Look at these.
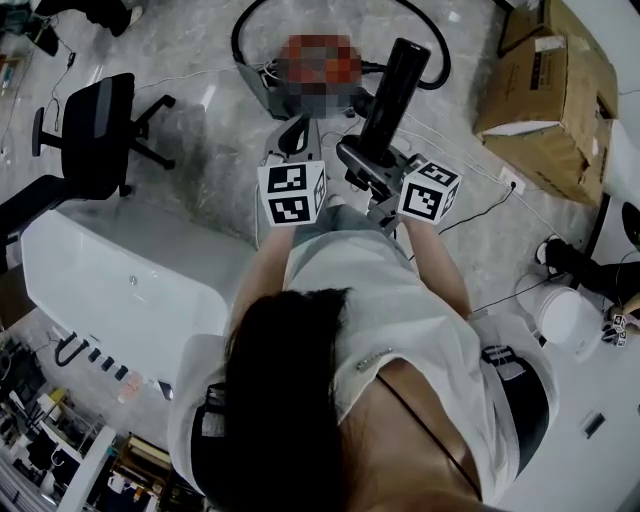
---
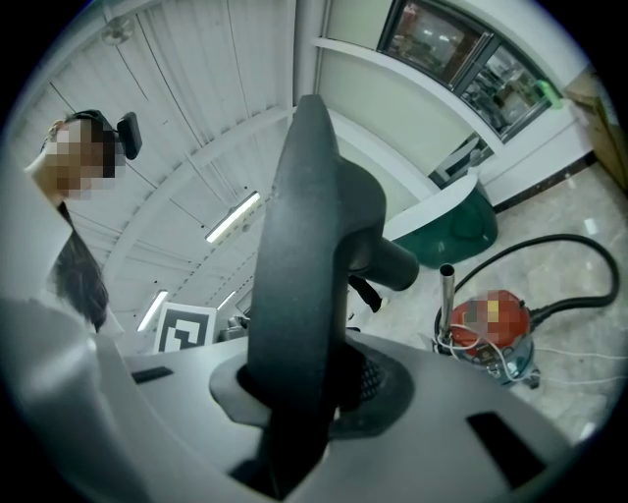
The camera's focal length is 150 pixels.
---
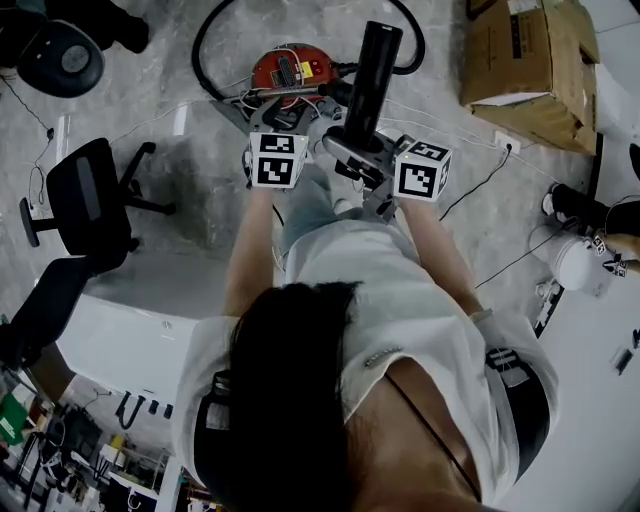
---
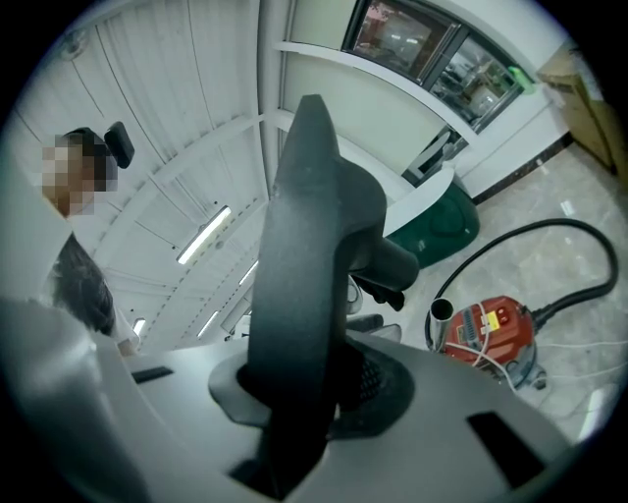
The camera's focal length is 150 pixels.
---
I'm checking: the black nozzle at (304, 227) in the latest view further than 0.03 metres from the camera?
yes

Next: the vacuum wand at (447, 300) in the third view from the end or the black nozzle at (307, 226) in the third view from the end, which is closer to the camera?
black nozzle

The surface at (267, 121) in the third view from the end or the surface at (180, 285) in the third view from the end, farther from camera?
surface at (180, 285) in the third view from the end

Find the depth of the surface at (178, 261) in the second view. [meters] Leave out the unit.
2.13

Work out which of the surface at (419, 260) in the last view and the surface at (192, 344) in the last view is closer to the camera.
surface at (419, 260) in the last view

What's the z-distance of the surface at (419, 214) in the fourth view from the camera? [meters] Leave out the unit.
0.92

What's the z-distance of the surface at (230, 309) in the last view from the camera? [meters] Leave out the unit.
5.23

